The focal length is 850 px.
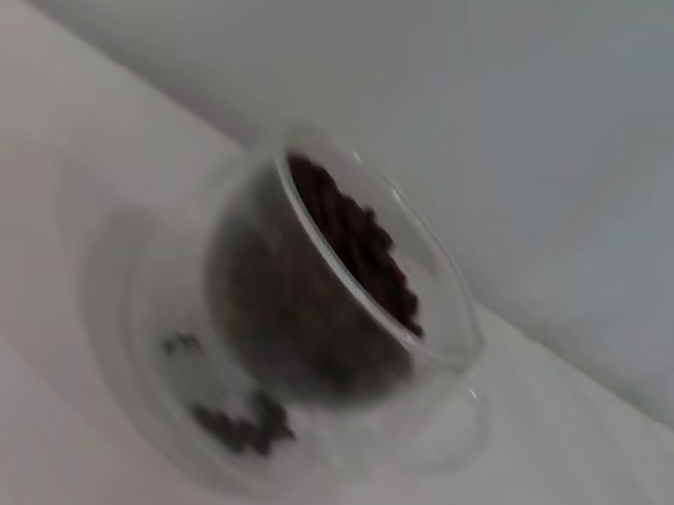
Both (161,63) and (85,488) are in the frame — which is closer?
(85,488)

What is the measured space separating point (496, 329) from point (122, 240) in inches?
12.03

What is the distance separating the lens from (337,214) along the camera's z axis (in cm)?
26.4

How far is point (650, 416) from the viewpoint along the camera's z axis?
0.699 meters

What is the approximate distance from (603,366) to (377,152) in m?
0.291

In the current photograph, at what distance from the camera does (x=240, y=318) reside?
0.233m

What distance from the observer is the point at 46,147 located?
0.956 feet

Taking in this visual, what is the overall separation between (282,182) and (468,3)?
22.2 centimetres

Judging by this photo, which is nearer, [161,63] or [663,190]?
[161,63]

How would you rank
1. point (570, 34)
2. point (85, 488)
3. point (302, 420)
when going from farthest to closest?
1. point (570, 34)
2. point (302, 420)
3. point (85, 488)

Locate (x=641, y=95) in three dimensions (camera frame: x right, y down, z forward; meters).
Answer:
(0.169, -0.087, 0.470)

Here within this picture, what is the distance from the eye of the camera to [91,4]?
356 mm

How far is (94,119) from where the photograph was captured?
325mm

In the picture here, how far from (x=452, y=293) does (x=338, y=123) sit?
14.1 centimetres

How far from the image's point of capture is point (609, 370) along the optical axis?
642 millimetres

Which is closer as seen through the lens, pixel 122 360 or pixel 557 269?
pixel 122 360

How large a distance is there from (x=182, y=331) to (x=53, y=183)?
2.54 inches

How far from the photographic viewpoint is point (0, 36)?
311 millimetres

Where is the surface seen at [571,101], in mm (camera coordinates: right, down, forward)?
(128, -83, 460)

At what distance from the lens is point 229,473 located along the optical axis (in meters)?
0.259

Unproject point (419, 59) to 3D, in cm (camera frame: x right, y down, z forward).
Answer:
(4.1, -9.6, 41.8)

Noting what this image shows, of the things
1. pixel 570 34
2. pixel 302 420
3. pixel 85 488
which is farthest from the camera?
pixel 570 34

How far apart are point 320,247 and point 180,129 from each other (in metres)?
0.180
